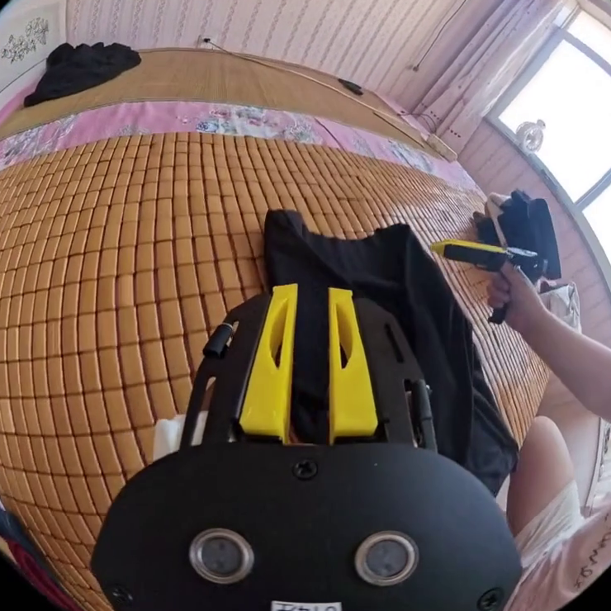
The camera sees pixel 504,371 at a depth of 397 millimeters.
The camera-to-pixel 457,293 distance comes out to 438 millimeters.
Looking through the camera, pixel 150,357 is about 196 millimeters away.
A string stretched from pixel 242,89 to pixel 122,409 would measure 866 millimeters.
